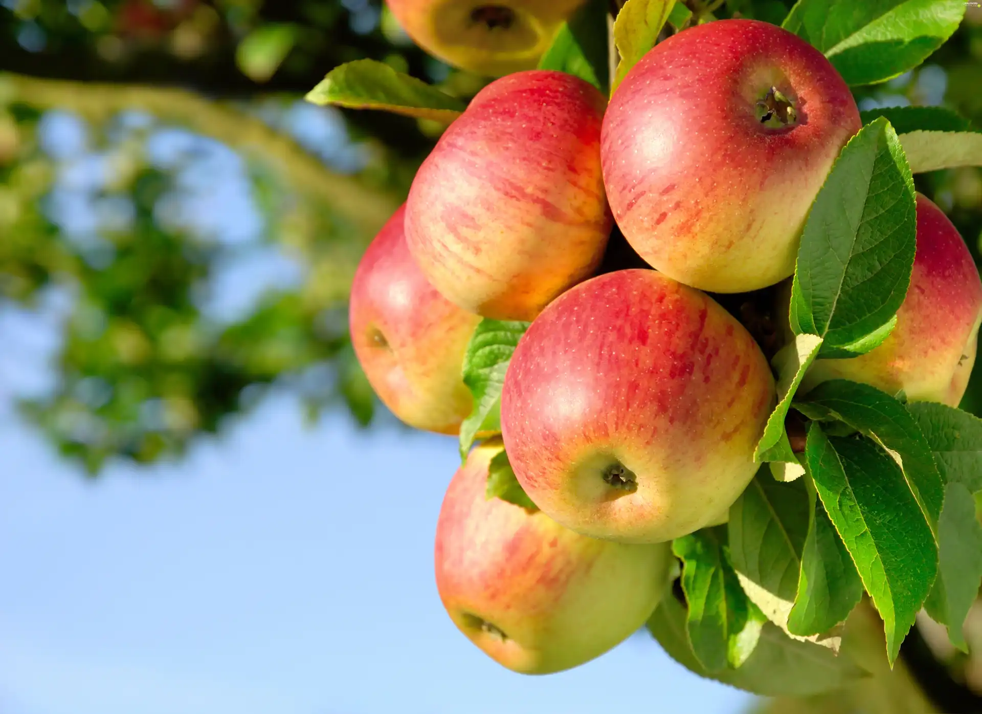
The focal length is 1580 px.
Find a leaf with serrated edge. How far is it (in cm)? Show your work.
Pixel: (875, 526)
Opposite edges: (816, 424), (912, 623)
Size in pixels = sqrt((912 - 816)^2 + (623 - 424)^2) = 221 px
Actual size ≈ 5.8 cm
Distance = focal length * actual size / size in pixels = 1580 * 5.8 / 221 = 41.5 cm
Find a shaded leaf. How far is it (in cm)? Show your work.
Pixel: (856, 246)
Opposite edges: (833, 357), (884, 119)
Size in pixels = sqrt((884 - 833)^2 + (357 - 119)^2) = 243 px
Actual size ≈ 6.5 cm
Distance = focal length * actual size / size in pixels = 1580 * 6.5 / 243 = 42.3 cm
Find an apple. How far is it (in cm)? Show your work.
Pixel: (634, 408)
Opposite edges: (574, 529), (695, 290)
Size in pixels = sqrt((695 - 574)^2 + (529 - 290)^2) = 268 px
Actual size ≈ 7.4 cm
Distance = focal length * actual size / size in pixels = 1580 * 7.4 / 268 = 43.6 cm
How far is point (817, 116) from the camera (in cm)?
42.6
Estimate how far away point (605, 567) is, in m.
0.517
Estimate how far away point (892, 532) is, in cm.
41.8
